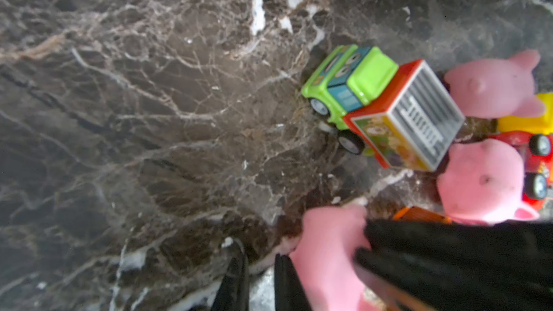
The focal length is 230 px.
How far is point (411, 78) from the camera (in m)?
0.081
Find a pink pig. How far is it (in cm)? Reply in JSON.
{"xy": [493, 85], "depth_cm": 11.8}
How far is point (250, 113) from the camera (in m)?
0.101
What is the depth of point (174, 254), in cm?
9.0
